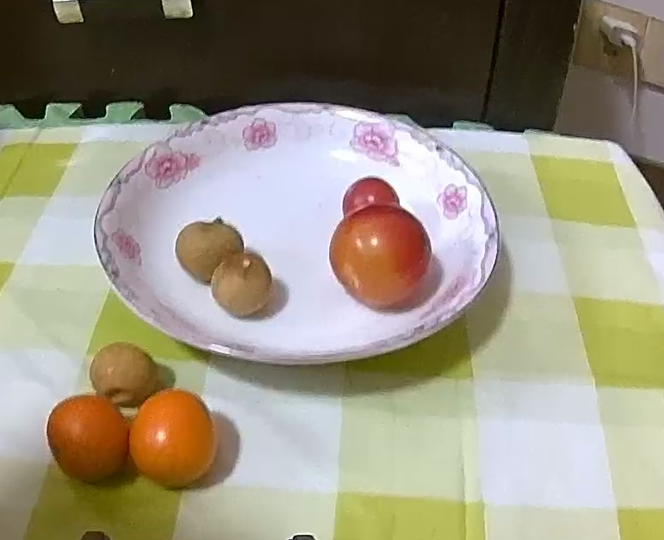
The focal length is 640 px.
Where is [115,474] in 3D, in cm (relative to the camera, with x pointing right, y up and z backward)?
(-8.2, -7.7, -22.5)

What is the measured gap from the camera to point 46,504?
21.2 centimetres

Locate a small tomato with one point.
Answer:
(368, 195)

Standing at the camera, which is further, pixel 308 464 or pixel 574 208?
pixel 574 208

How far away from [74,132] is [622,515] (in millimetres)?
385

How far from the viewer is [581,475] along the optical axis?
237 millimetres

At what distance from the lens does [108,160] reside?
378 mm

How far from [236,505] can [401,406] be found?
0.079 metres

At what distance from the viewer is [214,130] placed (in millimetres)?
349

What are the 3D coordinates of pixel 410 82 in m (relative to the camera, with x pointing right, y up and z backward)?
(0.054, 0.122, -0.405)

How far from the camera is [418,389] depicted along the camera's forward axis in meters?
0.264

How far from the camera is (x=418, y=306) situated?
0.914ft

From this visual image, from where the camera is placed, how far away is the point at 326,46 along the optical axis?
0.395 meters

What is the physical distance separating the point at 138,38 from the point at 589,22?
1.899 feet

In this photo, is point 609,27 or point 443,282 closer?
point 443,282

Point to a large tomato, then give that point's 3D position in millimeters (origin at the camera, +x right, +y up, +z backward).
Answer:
[381,259], at (20, 5, -264)

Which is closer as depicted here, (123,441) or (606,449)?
(123,441)

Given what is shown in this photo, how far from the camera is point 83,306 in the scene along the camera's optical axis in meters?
0.289

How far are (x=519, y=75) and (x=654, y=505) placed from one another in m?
0.269
